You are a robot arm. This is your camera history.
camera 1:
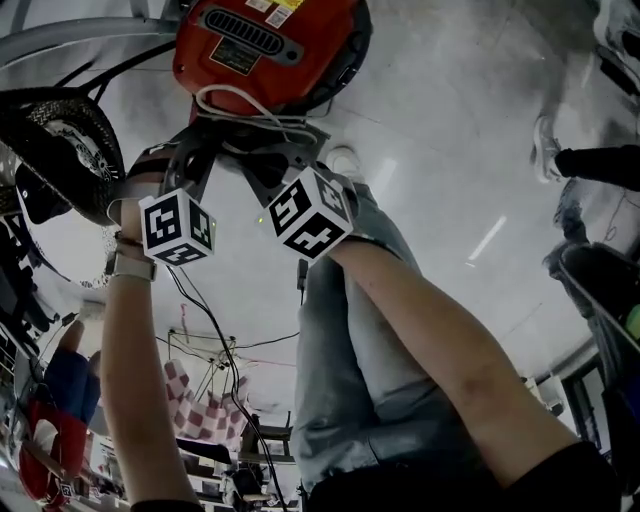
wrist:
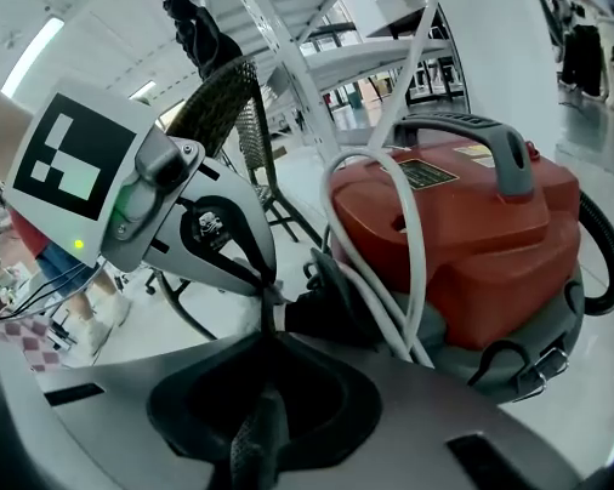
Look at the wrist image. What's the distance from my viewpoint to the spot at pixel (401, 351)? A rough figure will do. About 3 inches.
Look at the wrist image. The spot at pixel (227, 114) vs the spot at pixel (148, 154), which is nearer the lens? The spot at pixel (148, 154).
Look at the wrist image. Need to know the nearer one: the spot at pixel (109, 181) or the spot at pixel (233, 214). The spot at pixel (109, 181).
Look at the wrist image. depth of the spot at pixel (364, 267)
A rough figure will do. About 4 inches.
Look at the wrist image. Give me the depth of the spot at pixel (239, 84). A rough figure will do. About 9 inches.
